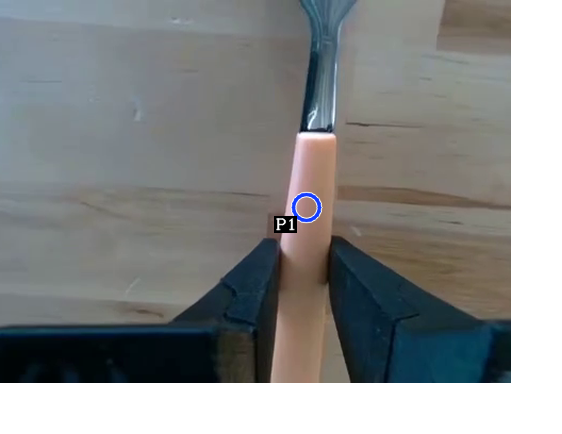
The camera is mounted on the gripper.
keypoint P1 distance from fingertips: 0.02m.
